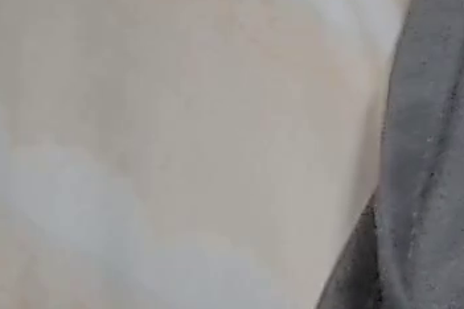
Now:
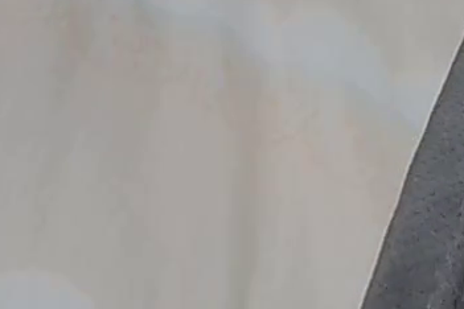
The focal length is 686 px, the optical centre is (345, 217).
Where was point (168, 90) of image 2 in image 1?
out of view
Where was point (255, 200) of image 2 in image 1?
out of view
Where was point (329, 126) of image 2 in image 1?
out of view
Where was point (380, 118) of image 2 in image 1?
out of view
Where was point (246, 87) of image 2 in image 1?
out of view
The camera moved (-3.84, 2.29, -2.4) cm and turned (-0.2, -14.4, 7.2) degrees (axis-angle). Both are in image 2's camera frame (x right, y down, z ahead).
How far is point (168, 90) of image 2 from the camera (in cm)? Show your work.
Same point in image 1: out of view, so can't triangulate
Depth by eye: about 13.4 cm
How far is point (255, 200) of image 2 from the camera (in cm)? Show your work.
Same point in image 1: out of view, so can't triangulate
Depth by eye: about 12.7 cm
